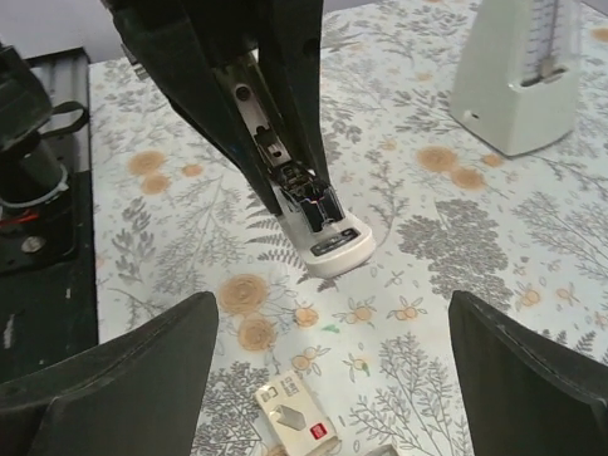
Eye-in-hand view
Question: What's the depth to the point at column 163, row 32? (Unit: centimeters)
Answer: 15.8

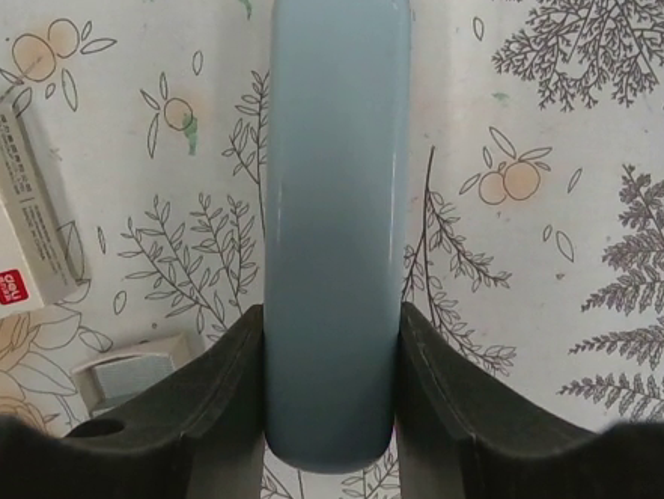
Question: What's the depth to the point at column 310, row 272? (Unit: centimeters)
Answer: 11.6

